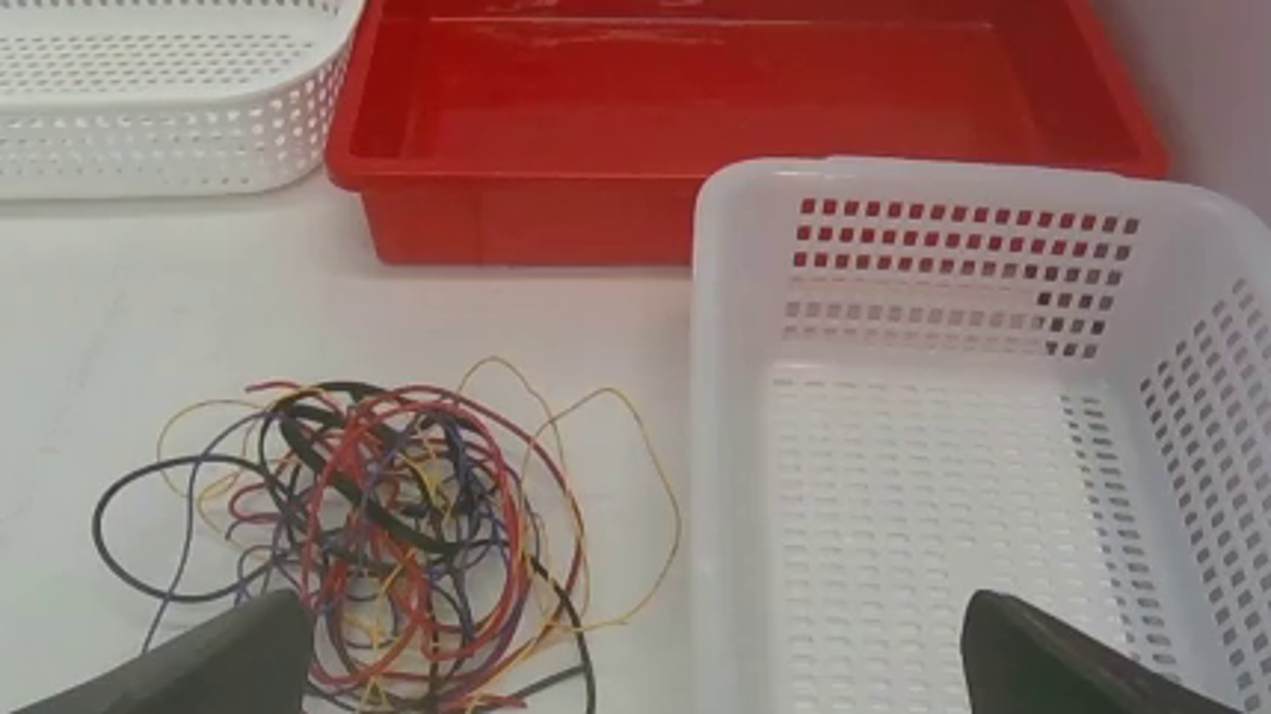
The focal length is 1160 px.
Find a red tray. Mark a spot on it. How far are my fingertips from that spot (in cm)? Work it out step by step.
Where the fingertips would meet: pixel (631, 614), depth ≈ 14.9 cm
Red tray: pixel (561, 69), depth ≈ 78.4 cm
Forward = object depth - fingertip depth = 78.4 - 14.9 = 63.5 cm
Right of the fingertips ≈ -5.4 cm
Down from the fingertips ≈ -29.5 cm
Distance = sqrt(forward^2 + right^2 + down^2) = sqrt(63.5^2 + (-5.4)^2 + (-29.5)^2) = 70.2 cm
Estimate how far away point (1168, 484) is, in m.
0.557
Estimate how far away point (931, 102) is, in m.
0.773
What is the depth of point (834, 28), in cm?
82.8
